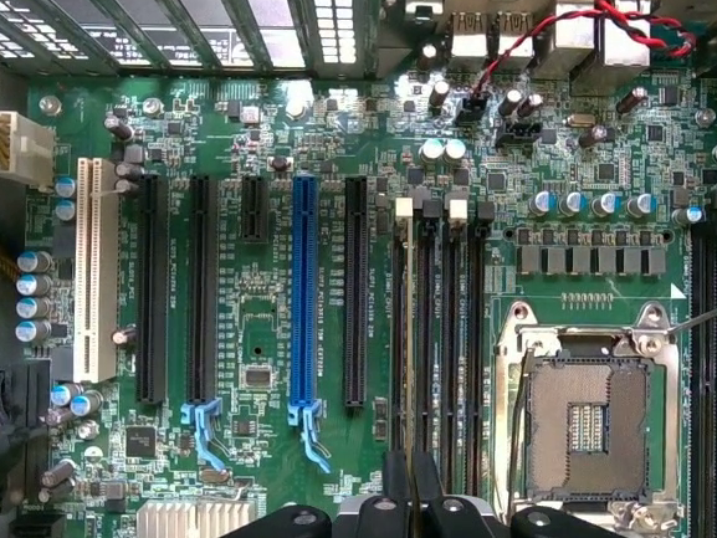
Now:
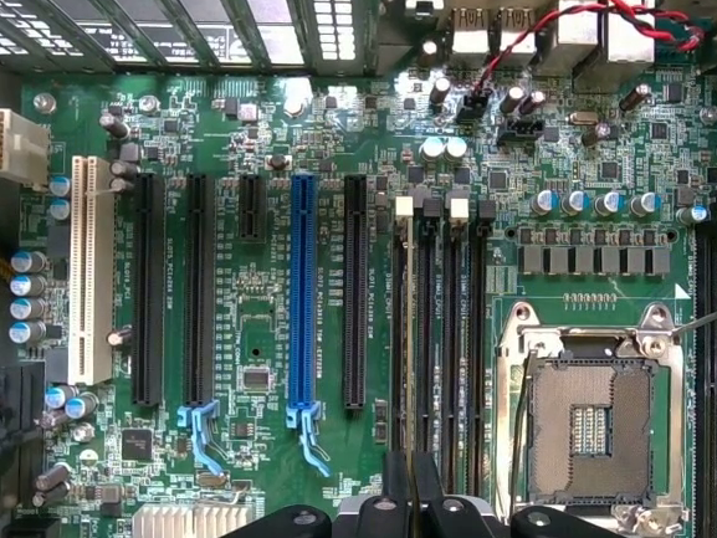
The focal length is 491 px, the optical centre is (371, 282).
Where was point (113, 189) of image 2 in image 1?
[118, 190]
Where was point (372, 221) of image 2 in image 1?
[372, 222]
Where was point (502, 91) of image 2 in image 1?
[500, 94]
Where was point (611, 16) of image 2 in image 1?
[607, 21]
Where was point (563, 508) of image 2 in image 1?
[560, 505]
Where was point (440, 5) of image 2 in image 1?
[439, 10]
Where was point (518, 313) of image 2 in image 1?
[516, 313]
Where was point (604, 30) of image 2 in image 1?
[600, 34]
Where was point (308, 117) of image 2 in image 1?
[310, 119]
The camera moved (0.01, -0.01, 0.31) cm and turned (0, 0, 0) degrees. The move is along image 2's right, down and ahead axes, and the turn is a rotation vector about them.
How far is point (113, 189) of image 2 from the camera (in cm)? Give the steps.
In image 1: (118, 190)
Lens distortion: small
With the camera's turn undone = (118, 190) rotated by (0, 0, 0) degrees = (118, 190)
Parallax in x = 118 - 113 = 5 px, too small to triangulate
Depth ≈ 18.6 cm
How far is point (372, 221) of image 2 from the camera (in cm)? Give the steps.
In image 1: (372, 222)
Lens distortion: small
With the camera's turn undone = (372, 222) rotated by (0, 0, 0) degrees = (372, 222)
Parallax in y = 222 - 221 = 1 px, too small to triangulate
Depth ≈ 19.9 cm
